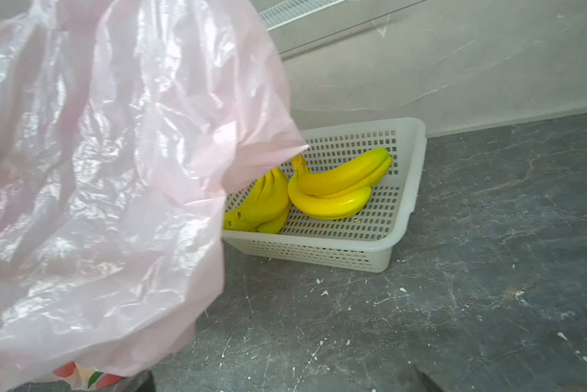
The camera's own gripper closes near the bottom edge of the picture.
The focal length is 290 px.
How far forward is the bag at (63, 180), measured from the fingertips along where the gripper points?
[a] 0.045 meters
[b] 0.092 meters
[b]
How far forward along the gripper's pointing direction does the white perforated basket at (401, 208) sit relative to the gripper's fingertips?
[a] 0.263 meters
[b] 0.164 meters
[a]
Move the jaws to point at the bag at (63, 180): how far each way?
[a] 0.126 meters left and 0.031 meters up
[b] 0.126 meters right and 0.031 meters up
[c] 0.126 meters left and 0.031 meters down
[d] 0.126 meters right and 0.031 meters down
[a]
need to line the fingers up with the white perforated basket at (401, 208), which way, left or right?
[a] left
[b] right
[b]
